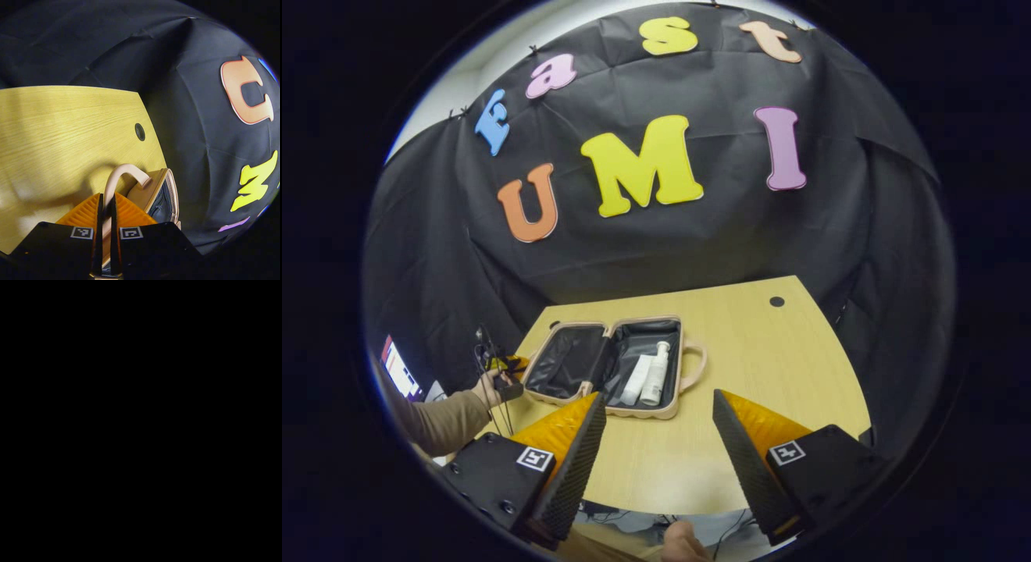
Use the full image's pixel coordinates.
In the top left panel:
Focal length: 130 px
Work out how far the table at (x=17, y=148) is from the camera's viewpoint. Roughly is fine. 7 centimeters
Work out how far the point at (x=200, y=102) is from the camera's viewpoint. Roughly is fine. 37 centimeters
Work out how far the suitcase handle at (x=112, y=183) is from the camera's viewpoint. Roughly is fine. 13 centimeters
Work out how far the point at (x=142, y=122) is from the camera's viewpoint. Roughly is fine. 36 centimeters
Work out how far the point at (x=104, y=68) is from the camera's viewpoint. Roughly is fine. 41 centimeters
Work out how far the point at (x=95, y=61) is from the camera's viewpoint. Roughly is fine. 39 centimeters
